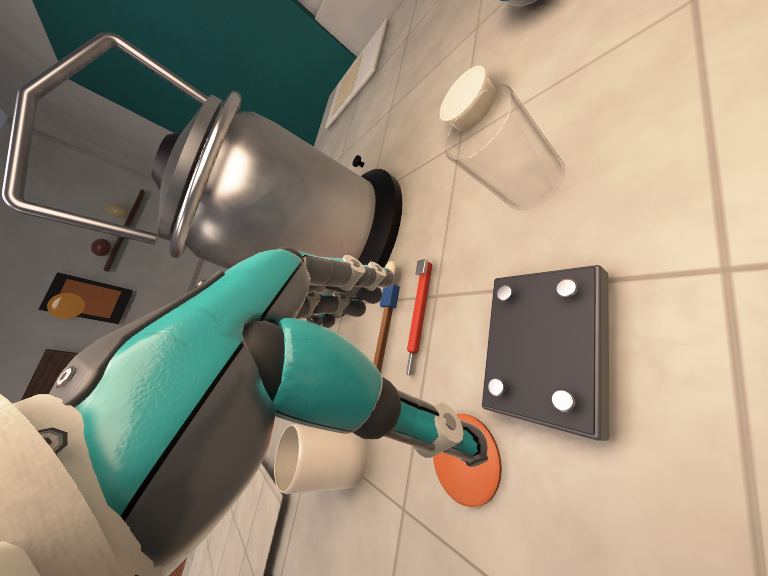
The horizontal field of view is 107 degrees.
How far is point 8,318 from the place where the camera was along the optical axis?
3130mm

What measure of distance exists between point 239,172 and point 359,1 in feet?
5.401

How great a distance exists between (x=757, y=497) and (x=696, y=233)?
0.221 m

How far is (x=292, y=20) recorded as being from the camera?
1.674m

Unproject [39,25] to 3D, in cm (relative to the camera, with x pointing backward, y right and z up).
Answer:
(-206.8, -248.1, 189.1)

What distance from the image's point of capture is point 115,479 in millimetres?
34

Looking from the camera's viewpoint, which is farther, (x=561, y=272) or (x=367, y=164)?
(x=367, y=164)

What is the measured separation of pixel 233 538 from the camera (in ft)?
2.857

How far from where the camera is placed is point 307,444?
1.624ft

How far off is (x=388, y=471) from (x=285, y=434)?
0.697ft

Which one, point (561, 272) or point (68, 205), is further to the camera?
point (68, 205)

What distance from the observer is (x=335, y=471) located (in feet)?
1.669

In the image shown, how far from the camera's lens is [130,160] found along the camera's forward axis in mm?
3645

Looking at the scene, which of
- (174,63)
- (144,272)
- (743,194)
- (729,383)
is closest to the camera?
(729,383)

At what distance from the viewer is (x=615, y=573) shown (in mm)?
254

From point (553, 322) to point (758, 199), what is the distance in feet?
0.646

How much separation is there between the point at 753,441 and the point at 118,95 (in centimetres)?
393.8

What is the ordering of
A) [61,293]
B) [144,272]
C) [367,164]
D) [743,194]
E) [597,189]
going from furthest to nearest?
[144,272] → [61,293] → [367,164] → [597,189] → [743,194]

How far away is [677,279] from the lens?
0.282 metres

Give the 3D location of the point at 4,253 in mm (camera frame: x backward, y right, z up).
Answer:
(-3155, -4170, 379)

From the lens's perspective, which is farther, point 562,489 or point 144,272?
point 144,272

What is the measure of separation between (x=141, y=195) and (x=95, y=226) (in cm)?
432.6

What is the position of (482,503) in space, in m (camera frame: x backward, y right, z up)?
(-0.355, 0.122, -0.266)
